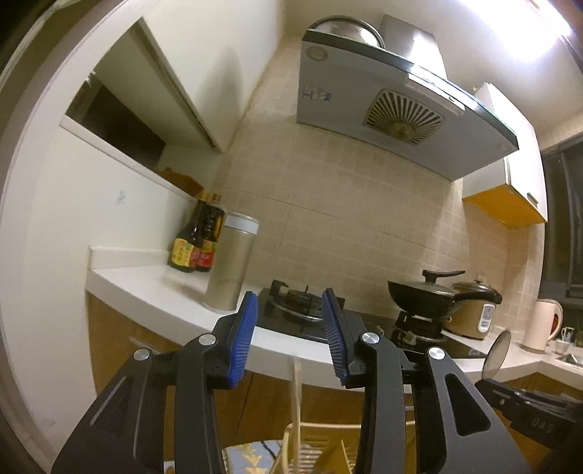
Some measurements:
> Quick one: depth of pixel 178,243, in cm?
65.7cm
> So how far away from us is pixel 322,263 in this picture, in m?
0.927m
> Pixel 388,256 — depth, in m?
0.933m
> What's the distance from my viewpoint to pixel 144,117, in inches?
25.3in
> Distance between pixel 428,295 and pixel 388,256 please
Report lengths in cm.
38.4cm
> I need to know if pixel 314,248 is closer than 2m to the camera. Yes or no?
yes
